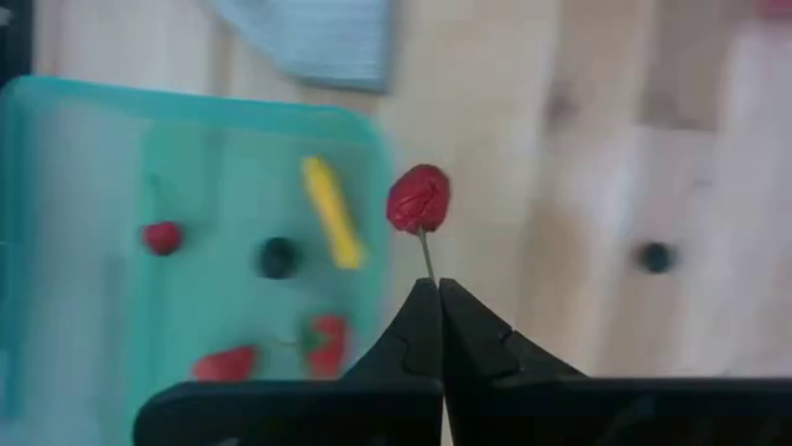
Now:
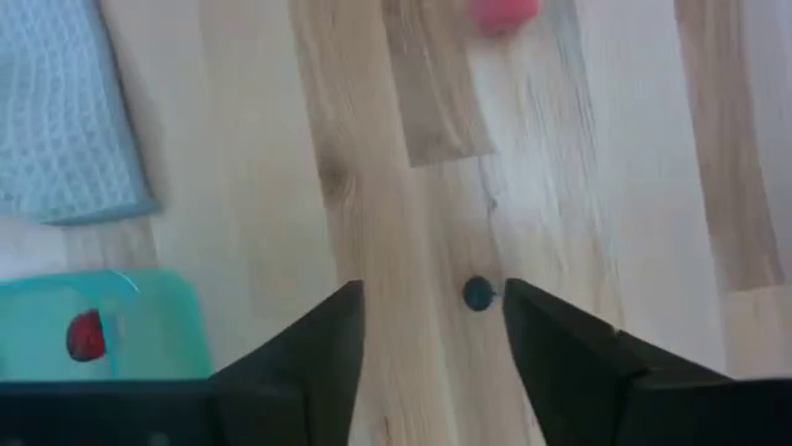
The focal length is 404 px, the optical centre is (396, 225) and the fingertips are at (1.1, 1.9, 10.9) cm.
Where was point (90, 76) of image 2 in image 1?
out of view
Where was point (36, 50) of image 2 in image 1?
out of view
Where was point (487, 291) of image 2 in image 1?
[669, 258]
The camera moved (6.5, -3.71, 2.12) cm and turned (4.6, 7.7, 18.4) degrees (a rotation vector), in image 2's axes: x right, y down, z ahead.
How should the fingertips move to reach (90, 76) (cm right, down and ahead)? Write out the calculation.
Match in image 1: out of view, so can't triangulate
Estimated depth ≈ 18.7 cm
Right of the camera ≈ -14.4 cm
Down from the camera ≈ -7.0 cm
From the fingertips = (right, down, depth) − fingertips = (-14.4, -7.0, 18.7) − (1.1, 1.9, 10.9) = (-15.5, -8.9, 7.8) cm
Between the fingers? no
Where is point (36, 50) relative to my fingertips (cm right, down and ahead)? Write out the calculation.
Match in image 1: out of view, so can't triangulate
Estimated depth ≈ 18.8 cm
Right of the camera ≈ -17.0 cm
Down from the camera ≈ -8.3 cm
From the fingertips = (right, down, depth) − fingertips = (-17.0, -8.3, 18.8) − (1.1, 1.9, 10.9) = (-18.1, -10.2, 7.9) cm
Between the fingers? no
